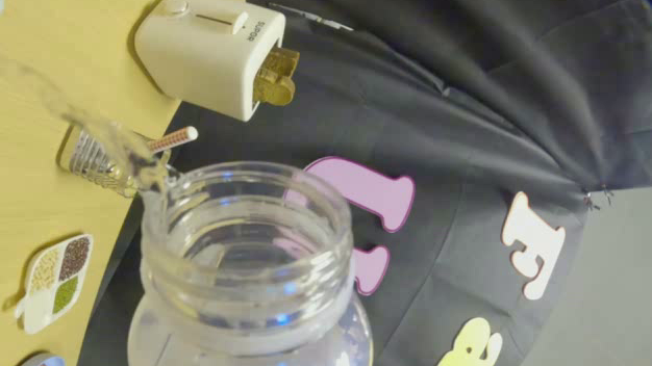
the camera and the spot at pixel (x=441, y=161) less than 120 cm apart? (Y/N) Y.
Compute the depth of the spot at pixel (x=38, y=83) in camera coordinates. ~22.1 cm.
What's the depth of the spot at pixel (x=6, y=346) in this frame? ~23.7 cm.
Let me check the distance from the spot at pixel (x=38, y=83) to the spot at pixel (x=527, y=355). ~132.6 cm.
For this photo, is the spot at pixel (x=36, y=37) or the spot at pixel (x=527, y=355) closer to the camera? The spot at pixel (x=36, y=37).
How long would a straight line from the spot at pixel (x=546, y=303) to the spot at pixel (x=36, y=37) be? ~131.6 cm.
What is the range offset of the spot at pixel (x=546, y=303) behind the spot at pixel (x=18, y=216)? ~63.1 cm.
